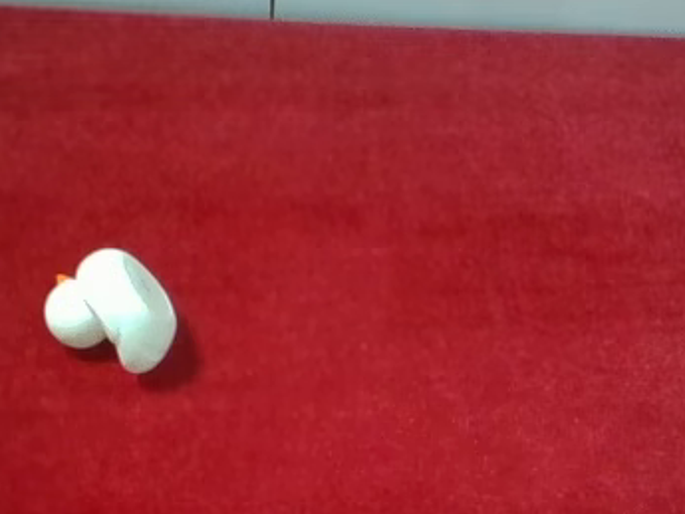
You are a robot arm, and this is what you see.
The white toy at (114, 302) is approximately 53 millimetres in width.
